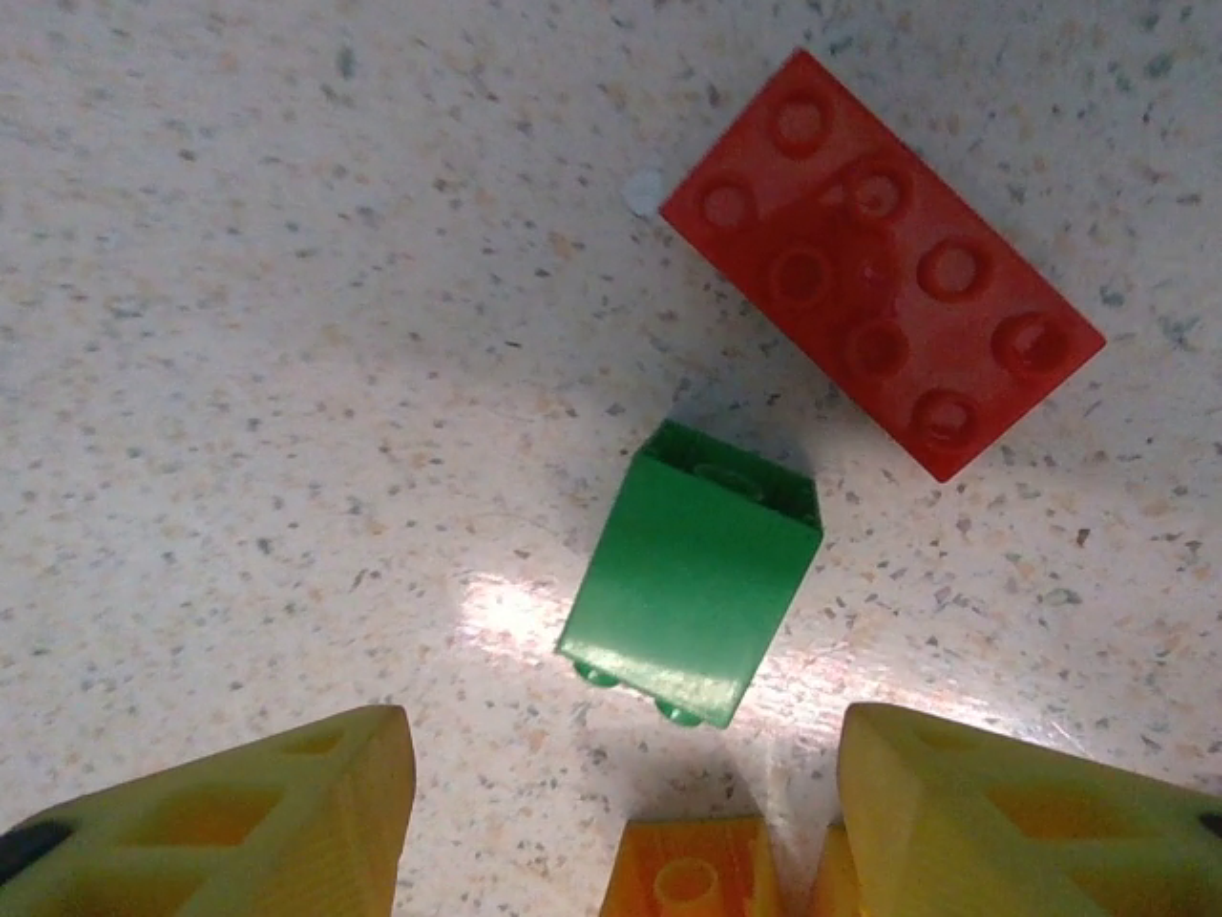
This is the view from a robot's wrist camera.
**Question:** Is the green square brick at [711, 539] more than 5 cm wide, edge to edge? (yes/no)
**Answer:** No

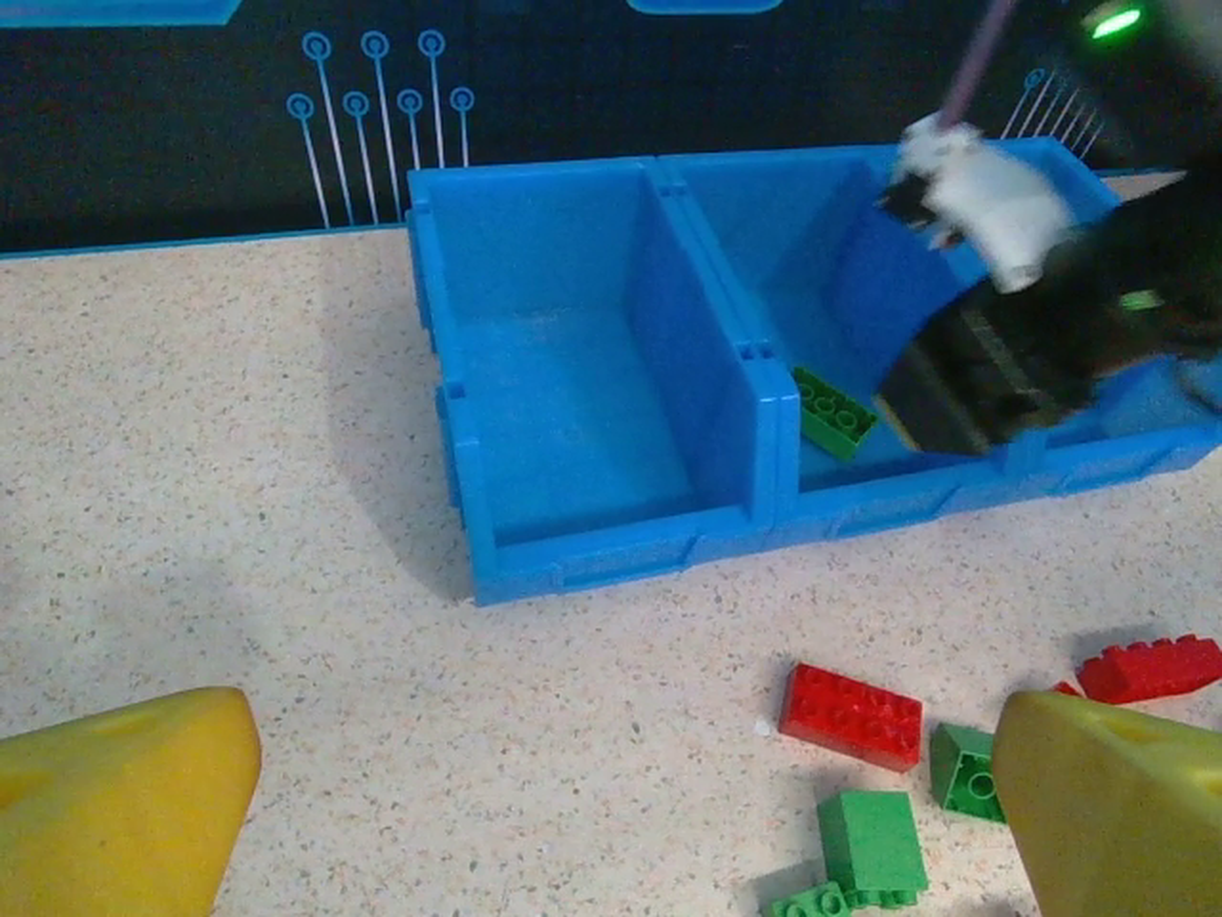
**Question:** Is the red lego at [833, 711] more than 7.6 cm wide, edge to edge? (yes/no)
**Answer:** No

